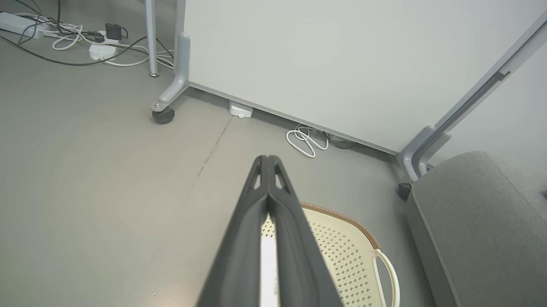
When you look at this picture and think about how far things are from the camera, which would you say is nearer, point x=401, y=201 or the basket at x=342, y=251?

the basket at x=342, y=251

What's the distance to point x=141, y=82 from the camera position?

823 millimeters

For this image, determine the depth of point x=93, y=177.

502 millimeters

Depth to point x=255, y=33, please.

652 millimeters

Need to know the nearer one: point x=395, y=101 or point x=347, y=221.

point x=347, y=221

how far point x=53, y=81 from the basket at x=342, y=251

1045 millimeters

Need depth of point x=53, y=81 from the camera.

678 millimeters

